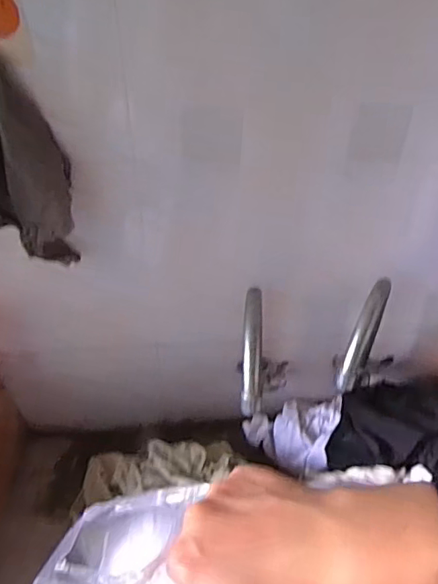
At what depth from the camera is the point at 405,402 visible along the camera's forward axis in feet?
2.339

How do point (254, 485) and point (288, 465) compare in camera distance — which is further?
point (288, 465)

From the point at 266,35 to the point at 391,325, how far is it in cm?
42.9

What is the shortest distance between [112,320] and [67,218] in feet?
0.697

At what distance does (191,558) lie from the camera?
0.847 ft

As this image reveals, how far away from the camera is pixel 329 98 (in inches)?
24.17

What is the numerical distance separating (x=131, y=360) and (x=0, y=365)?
178 mm

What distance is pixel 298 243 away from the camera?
2.242 ft

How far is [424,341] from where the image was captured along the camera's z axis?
761 millimetres

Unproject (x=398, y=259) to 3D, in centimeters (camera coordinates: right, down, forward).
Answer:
(24.5, -4.5, 68.7)

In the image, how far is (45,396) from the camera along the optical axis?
86.6 cm

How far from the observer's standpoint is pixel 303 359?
2.474 ft

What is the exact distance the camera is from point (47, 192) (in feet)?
1.554

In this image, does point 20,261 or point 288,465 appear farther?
point 288,465

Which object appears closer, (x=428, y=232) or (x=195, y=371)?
(x=428, y=232)

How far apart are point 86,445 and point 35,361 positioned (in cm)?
22.5

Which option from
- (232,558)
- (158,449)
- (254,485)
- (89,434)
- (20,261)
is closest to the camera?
(232,558)

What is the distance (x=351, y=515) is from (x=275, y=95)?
19.33 inches

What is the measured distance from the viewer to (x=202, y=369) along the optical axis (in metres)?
0.776

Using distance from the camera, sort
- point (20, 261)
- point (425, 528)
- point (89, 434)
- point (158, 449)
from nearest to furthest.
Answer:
point (425, 528)
point (20, 261)
point (158, 449)
point (89, 434)

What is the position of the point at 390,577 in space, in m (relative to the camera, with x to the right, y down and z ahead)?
(0.077, 0.127, 0.227)

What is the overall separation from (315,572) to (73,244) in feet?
1.473

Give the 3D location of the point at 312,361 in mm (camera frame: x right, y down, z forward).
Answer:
(139, 104, 755)
